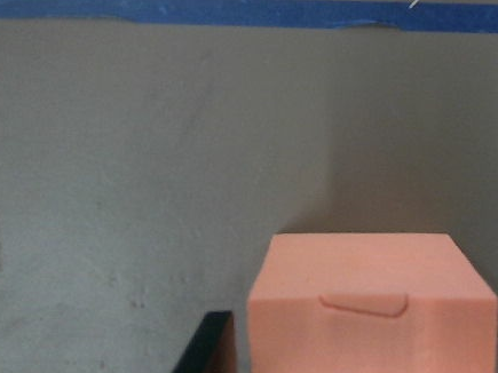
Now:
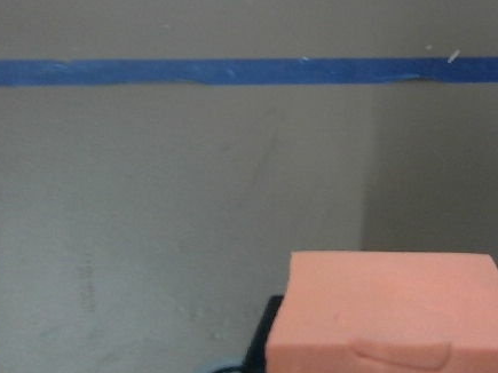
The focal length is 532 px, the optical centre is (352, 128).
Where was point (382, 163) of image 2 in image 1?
[331, 118]
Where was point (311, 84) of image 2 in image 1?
[253, 25]
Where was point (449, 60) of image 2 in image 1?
[411, 5]
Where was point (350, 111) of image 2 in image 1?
[297, 58]
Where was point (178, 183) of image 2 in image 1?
[99, 131]
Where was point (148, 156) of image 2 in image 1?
[66, 99]
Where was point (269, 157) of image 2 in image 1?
[203, 106]
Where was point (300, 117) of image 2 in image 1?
[239, 62]
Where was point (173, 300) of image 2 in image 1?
[91, 262]
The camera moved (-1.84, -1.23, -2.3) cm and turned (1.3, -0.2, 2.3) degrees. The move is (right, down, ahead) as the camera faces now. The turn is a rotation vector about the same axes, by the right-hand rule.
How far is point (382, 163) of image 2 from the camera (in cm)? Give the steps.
Match in image 1: (331, 118)
Lens distortion: small
With the camera's turn undone = (331, 118) rotated by (-1.3, 0.2, -2.3) degrees = (333, 131)
Parallax in x = 333 - 382 = -49 px
Pixels from centre = 333 - 352 = -19 px
Depth = (focal length × move right - pixels from centre × move ahead) / parallax = (532 × (-1.84) - (-19) × (-2.3)) / (-49) = (-978.88 - 43.7) / (-49) = -1022.58 / (-49) = 20.9 cm
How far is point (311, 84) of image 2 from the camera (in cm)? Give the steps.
Match in image 1: (253, 25)
Lens distortion: small
With the camera's turn undone = (253, 25) rotated by (-1.3, 0.2, -2.3) degrees = (252, 42)
Parallax in x = 252 - 311 = -59 px
Pixels from centre = 252 - 352 = -100 px
Depth = (focal length × move right - pixels from centre × move ahead) / parallax = (532 × (-1.84) - (-100) × (-2.3)) / (-59) = (-978.88 - 230) / (-59) = -1208.88 / (-59) = 20.5 cm
